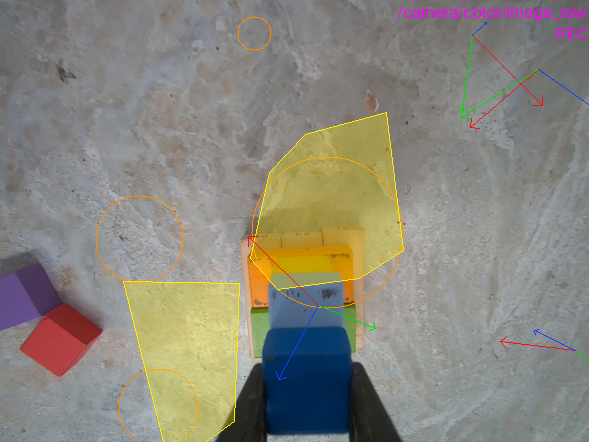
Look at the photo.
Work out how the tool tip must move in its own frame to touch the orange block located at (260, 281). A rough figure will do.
left by 3 centimetres, then up by 0 centimetres, then forward by 5 centimetres

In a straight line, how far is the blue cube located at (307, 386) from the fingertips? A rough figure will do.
roughly 1 centimetre

